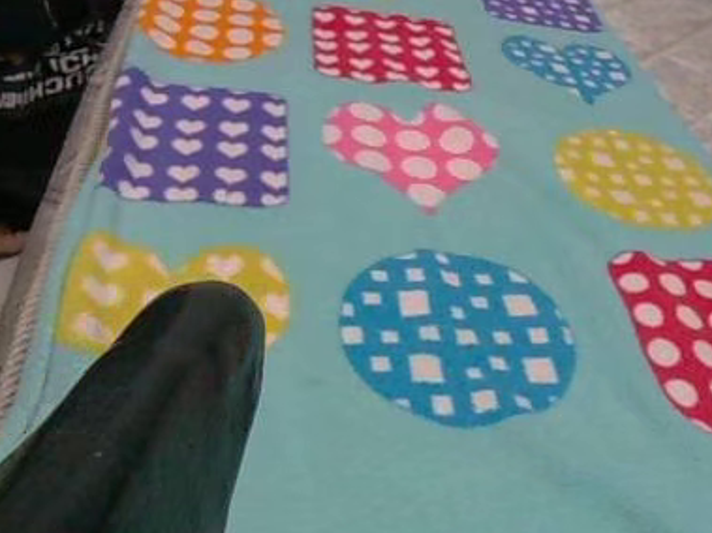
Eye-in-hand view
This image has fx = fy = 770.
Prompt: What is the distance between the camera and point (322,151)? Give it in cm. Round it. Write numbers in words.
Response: fifty-three centimetres

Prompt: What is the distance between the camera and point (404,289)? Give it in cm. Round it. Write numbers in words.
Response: forty-three centimetres

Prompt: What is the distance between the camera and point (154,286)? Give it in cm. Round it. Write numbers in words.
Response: forty-one centimetres

